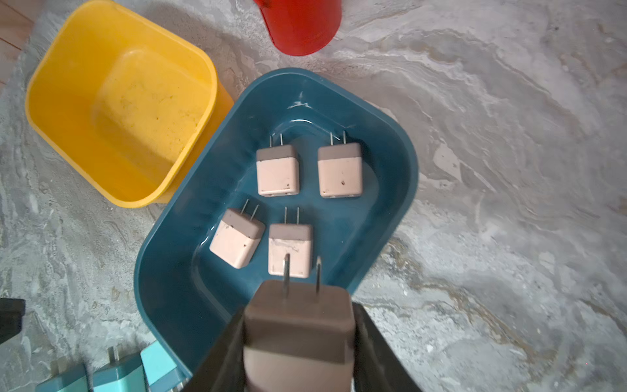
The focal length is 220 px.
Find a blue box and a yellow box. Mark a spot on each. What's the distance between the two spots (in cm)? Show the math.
Blue box: at (163, 237), depth ≈ 20.6 cm
Yellow box: at (43, 112), depth ≈ 26.9 cm
Offset across the image ≈ 23.0 cm
Depth offset = 26.9 - 20.6 = 6.3 cm
Straight-line distance = √(offset across the image² + depth offset²) = √(23.0² + 6.3²) = 23.8 cm
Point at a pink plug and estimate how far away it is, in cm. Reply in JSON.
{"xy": [298, 316], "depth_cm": 7.5}
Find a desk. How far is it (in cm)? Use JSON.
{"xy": [509, 169], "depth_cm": 20.0}
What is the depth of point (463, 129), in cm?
21.4
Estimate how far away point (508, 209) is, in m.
0.196
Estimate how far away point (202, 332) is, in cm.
20.7
